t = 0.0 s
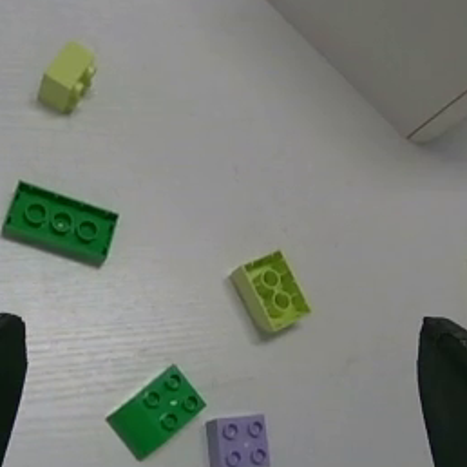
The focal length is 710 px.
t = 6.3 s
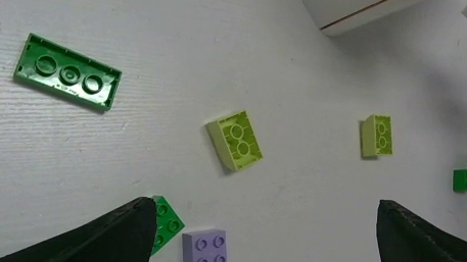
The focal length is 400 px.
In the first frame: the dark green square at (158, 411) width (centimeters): 3.1
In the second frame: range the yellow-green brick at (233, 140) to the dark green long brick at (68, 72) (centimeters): 13.9
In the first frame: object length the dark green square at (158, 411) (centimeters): 5.0
